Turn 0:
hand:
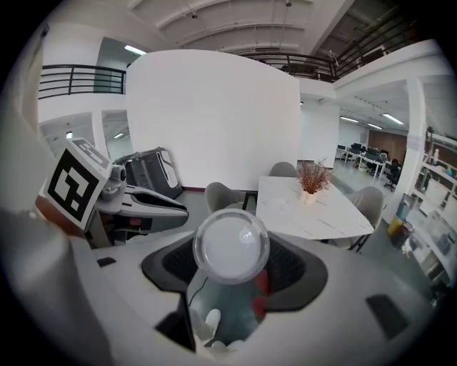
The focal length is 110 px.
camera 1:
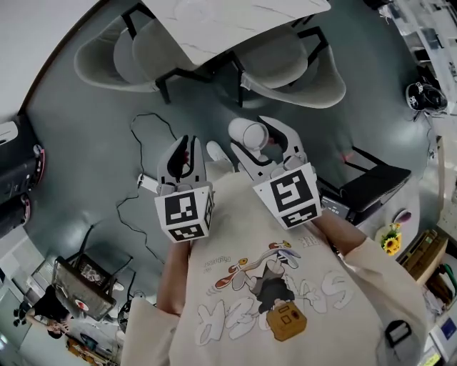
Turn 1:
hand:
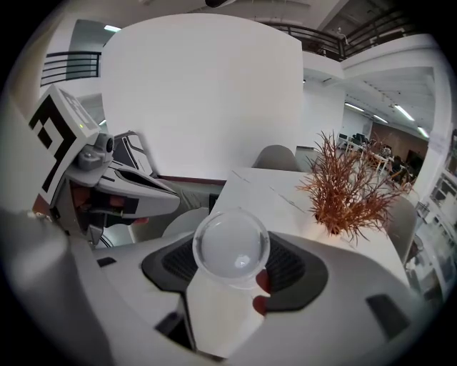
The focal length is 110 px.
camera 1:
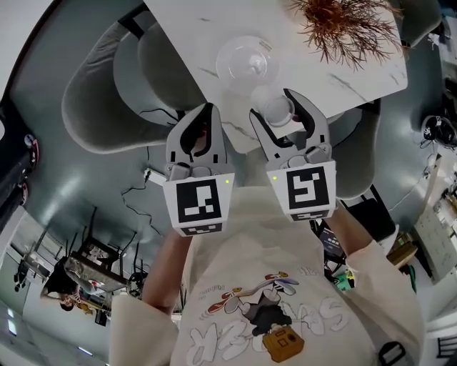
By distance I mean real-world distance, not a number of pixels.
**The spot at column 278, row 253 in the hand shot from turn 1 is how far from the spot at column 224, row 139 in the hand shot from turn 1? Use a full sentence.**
As the crow flies, the spot at column 224, row 139 in the hand shot from turn 1 to the spot at column 278, row 253 in the hand shot from turn 1 is 4.8 feet.

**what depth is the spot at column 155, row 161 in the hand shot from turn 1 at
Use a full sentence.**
The spot at column 155, row 161 in the hand shot from turn 1 is at a depth of 5.9 feet.

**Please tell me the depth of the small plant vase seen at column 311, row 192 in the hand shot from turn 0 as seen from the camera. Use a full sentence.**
The photo places the small plant vase seen at column 311, row 192 in the hand shot from turn 0 at a depth of 1.8 feet.

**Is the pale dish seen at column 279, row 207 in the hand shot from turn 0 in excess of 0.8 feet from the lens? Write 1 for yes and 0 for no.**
1

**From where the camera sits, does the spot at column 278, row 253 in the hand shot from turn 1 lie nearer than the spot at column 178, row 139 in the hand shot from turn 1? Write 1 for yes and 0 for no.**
1

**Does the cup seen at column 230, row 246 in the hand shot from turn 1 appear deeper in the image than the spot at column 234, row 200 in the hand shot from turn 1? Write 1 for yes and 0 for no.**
0

